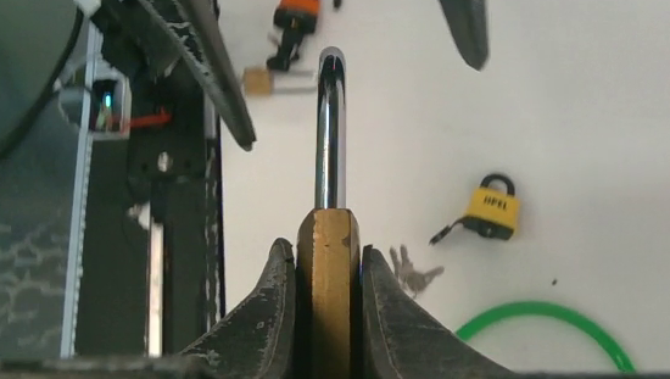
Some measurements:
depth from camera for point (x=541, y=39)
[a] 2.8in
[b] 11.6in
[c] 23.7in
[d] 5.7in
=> c
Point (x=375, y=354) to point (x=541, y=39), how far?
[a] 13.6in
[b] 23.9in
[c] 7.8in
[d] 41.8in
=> b
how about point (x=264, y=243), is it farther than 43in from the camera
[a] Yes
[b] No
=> b
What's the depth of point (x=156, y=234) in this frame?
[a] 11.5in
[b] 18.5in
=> b
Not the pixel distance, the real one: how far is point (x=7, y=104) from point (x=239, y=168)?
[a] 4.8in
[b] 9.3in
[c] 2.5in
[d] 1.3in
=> b
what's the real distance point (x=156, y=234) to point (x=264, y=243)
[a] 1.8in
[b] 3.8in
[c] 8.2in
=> b
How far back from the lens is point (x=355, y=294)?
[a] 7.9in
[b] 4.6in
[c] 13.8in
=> b
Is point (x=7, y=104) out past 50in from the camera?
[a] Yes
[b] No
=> b
